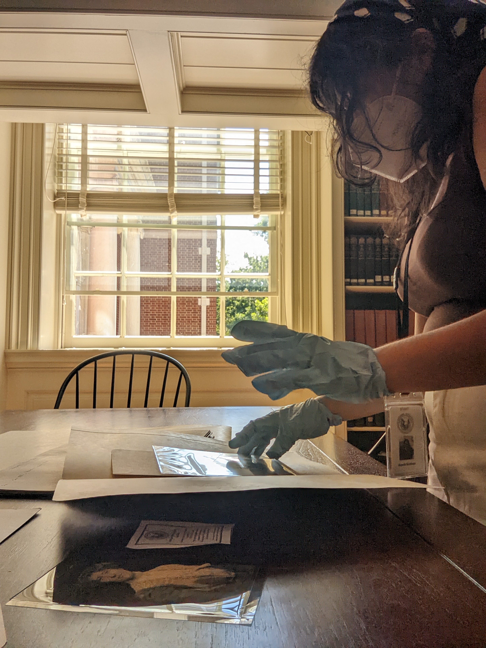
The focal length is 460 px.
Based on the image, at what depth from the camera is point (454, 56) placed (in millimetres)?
832

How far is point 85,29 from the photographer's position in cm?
202

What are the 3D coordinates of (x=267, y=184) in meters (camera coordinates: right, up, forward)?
(0.17, 0.96, 3.17)

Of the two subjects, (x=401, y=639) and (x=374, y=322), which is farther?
(x=374, y=322)

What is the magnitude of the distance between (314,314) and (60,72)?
1.97 metres

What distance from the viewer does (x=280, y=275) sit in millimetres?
3139

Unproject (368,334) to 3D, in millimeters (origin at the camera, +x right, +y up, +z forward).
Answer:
(725, -63, 2660)

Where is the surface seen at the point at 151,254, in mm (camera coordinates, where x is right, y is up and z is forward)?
(-618, 470, 3123)

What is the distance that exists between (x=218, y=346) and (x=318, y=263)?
85cm

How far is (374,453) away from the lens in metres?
2.66

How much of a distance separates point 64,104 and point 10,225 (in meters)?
0.81

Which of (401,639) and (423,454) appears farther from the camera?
(423,454)

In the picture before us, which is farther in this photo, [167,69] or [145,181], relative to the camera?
[145,181]

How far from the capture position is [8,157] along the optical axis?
113 inches

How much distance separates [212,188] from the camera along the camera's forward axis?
10.2ft

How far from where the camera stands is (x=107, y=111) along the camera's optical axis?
2576 mm

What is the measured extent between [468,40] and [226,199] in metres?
2.35

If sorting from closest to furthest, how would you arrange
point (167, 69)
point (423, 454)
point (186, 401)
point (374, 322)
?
point (423, 454), point (186, 401), point (167, 69), point (374, 322)

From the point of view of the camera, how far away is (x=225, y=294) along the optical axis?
3.11m

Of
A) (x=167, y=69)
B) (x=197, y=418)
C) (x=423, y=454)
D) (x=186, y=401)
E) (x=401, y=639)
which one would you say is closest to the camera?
(x=401, y=639)

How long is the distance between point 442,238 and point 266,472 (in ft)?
1.75

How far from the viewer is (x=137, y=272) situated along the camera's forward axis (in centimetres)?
309

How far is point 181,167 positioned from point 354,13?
234 centimetres
